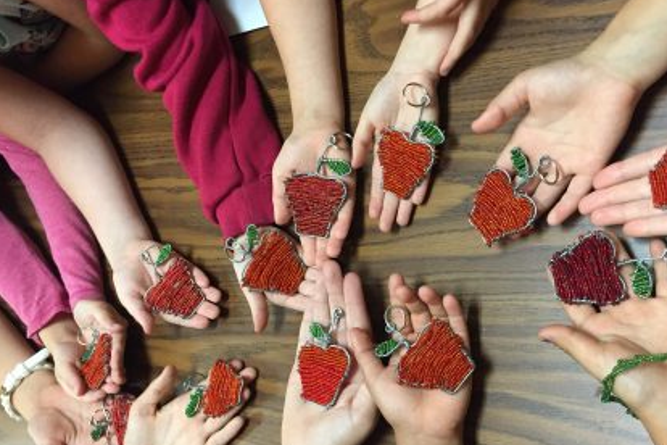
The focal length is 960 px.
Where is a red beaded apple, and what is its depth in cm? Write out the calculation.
Location: (408, 149)
Opposite edges: (397, 195), (426, 89)
Span in the image = sqrt((426 - 397)**2 + (195 - 89)**2) = 110 px
Physical span ~ 8.8 cm
Distance = focal length * physical span / span in the image = 960 * 8.8 / 110 = 76.8 cm
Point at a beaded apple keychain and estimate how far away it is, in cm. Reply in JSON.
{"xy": [601, 271], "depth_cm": 69.8}
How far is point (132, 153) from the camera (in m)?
0.930
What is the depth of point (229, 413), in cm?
84.6
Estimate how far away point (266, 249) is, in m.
0.818
